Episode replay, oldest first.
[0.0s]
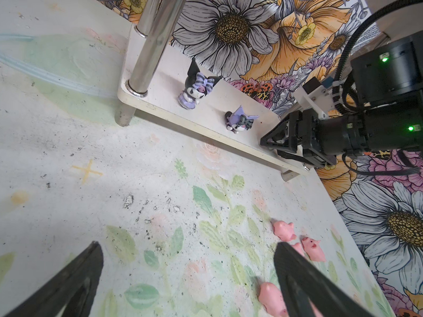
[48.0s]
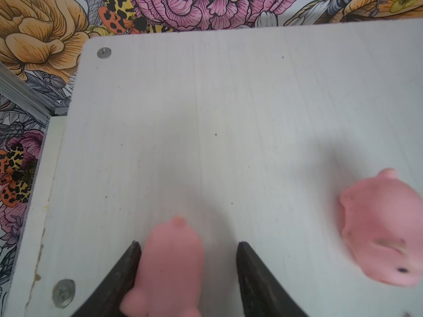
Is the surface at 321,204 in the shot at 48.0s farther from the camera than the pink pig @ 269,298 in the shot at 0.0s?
nope
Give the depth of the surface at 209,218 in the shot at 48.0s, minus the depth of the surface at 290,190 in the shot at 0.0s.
-0.426 m
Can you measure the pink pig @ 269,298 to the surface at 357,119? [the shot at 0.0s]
0.268 m
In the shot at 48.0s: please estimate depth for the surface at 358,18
0.389 m
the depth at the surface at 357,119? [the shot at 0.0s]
0.282 m
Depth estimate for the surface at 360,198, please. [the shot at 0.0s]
0.734 m
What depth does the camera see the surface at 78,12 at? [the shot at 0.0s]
0.325 m
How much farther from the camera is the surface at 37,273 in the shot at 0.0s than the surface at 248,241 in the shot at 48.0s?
0.030 m
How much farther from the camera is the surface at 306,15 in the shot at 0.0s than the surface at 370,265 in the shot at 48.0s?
0.479 m
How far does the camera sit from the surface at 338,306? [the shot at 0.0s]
0.065 m
